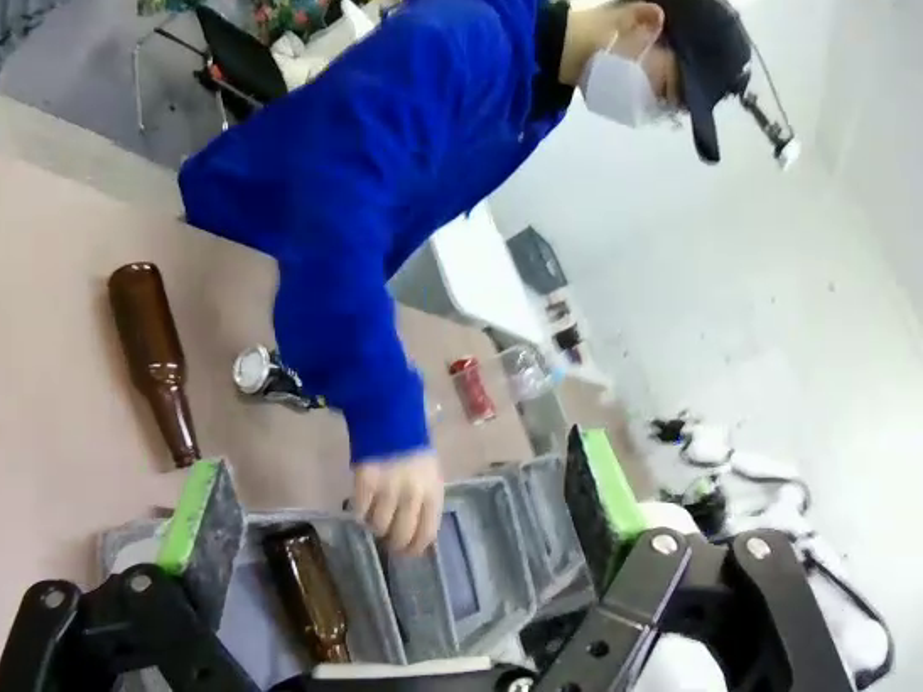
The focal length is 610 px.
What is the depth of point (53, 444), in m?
0.437
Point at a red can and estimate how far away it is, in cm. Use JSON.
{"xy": [478, 405], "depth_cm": 110.9}
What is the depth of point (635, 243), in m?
3.820
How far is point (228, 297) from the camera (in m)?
0.713
